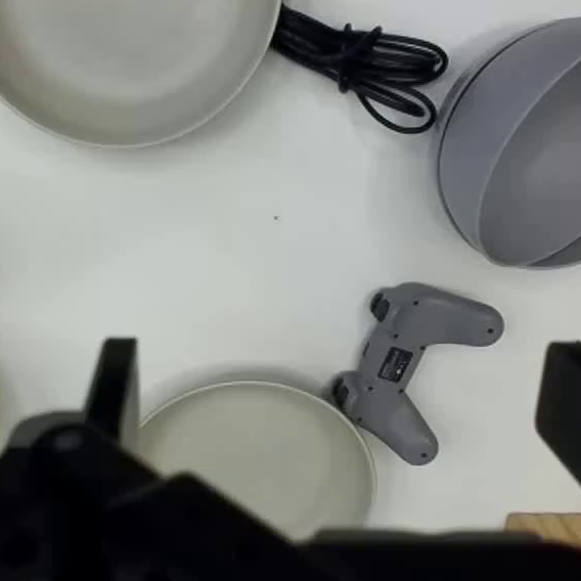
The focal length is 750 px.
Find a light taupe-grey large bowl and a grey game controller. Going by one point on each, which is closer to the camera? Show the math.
Light taupe-grey large bowl: pixel (115, 6), depth ≈ 52.9 cm
Grey game controller: pixel (425, 315), depth ≈ 58.5 cm
Depths: 52.9 < 58.5
Closer: light taupe-grey large bowl
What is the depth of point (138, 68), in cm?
54.3
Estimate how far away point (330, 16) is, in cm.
53.9
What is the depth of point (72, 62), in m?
0.540
